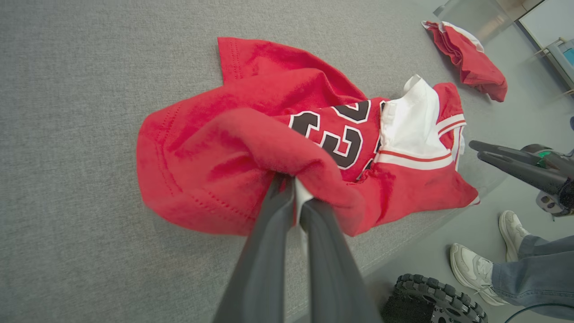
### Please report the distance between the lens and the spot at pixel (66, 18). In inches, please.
6.5 inches

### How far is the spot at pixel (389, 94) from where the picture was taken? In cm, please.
29.4 centimetres

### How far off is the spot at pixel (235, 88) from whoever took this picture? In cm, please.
18.2 centimetres

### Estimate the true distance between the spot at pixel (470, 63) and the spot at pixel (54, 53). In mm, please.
565 millimetres

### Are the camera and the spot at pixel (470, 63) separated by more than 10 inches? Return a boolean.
true

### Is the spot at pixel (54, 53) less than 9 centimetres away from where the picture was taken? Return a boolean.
false

